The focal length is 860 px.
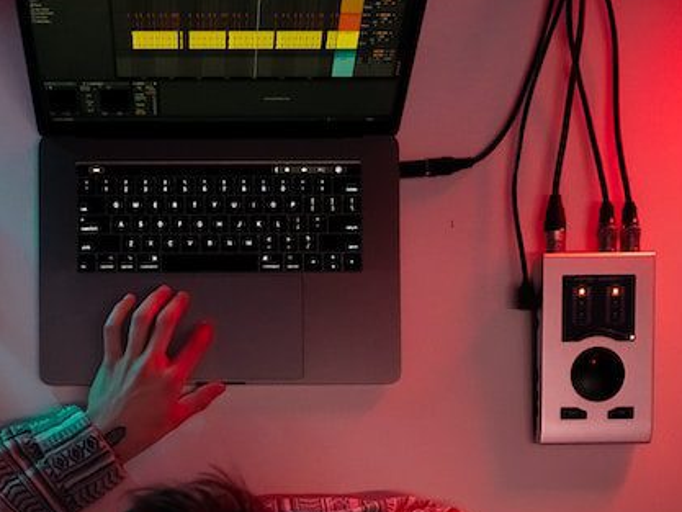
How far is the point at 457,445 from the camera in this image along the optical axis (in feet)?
3.24

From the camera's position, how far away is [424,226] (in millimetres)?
1003

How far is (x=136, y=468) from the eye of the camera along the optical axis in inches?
36.5

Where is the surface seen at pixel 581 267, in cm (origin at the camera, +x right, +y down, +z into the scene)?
(25, 1, 98)

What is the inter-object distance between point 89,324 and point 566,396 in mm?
525

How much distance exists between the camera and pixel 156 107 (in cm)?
92

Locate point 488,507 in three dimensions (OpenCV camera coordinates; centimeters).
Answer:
(16, 28, 99)

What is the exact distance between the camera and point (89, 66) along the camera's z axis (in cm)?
88

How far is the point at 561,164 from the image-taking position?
1.02 meters

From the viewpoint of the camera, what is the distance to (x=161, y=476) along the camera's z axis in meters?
0.93

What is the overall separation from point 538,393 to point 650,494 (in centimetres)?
18

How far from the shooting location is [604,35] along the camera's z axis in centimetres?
105

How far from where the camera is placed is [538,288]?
1.00m

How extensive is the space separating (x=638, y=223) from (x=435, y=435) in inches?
12.9

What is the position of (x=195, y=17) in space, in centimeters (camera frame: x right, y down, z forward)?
(-15, -24, 86)

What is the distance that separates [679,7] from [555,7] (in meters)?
0.14

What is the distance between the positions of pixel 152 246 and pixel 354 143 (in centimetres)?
25

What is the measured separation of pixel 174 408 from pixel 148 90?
34cm
